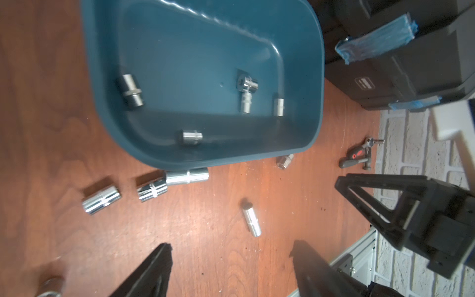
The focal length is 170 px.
Would a robot that believes the stubby chrome socket located at (127, 85) is further right than the small socket located at (284, 160) in this view be mistaken?
yes
Counting the small socket located at (284, 160) and the stubby chrome socket located at (127, 85), how many lie further left in the image than the stubby chrome socket located at (127, 85): none or one?
none
If this image were spun half a turn, would the gripper appear left of the slim chrome socket located at (107, 195)?
yes
Is it false that the stubby chrome socket located at (127, 85) is closer to the camera than the small socket located at (284, 160)?
no
If they were exactly equal in size, which would fill more of the frame: the stubby chrome socket located at (127, 85) or the small socket located at (284, 160)?
the stubby chrome socket
